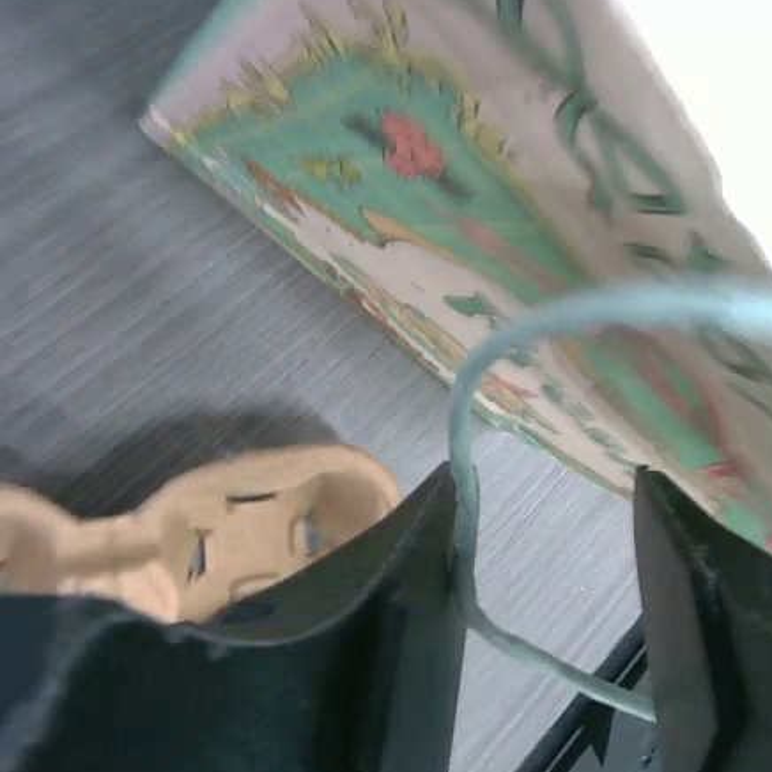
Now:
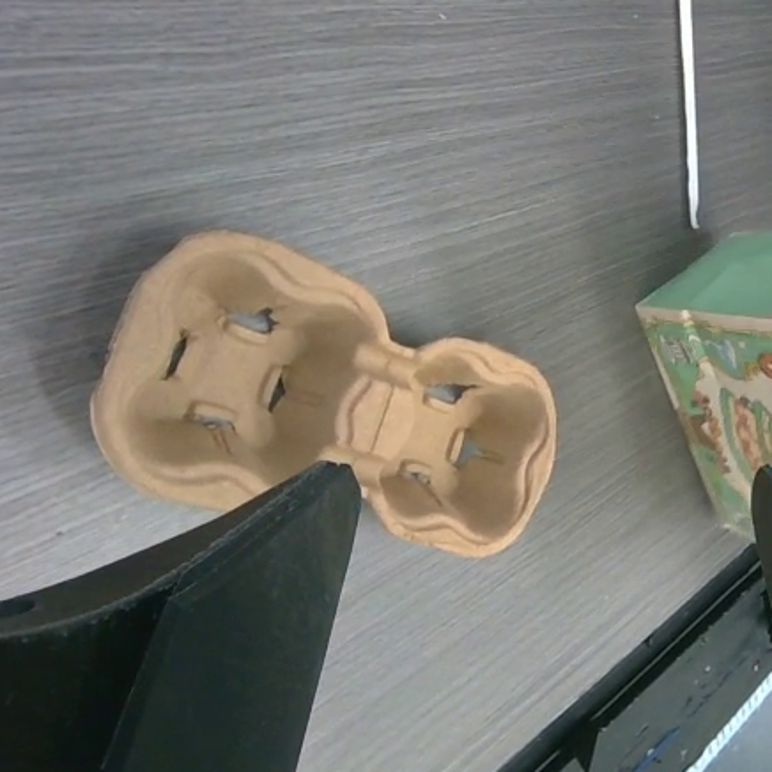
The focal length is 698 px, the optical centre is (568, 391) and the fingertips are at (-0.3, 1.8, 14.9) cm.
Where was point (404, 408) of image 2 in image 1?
[166, 575]
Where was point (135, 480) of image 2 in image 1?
out of view
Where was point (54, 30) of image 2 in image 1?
out of view
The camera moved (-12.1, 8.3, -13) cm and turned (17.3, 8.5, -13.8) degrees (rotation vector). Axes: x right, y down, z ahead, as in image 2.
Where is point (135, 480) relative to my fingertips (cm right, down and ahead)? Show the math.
Match in image 1: out of view, so can't triangulate
Depth by eye ≈ 24.3 cm
Right of the camera ≈ -15.3 cm
Down from the camera ≈ 3.1 cm
Offset = (right, down, depth) - fingertips = (-15.3, 3.1, 24.3) - (-0.3, 1.8, 14.9) = (-15.0, 1.3, 9.4) cm
Between the fingers? no
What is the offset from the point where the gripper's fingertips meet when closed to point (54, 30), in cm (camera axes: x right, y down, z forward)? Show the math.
Match in image 1: out of view, so can't triangulate
Depth by eye ≈ 24.8 cm
Right of the camera ≈ -18.5 cm
Down from the camera ≈ -13.0 cm
Offset = (right, down, depth) - fingertips = (-18.5, -13.0, 24.8) - (-0.3, 1.8, 14.9) = (-18.2, -14.8, 9.9) cm
Between the fingers? no
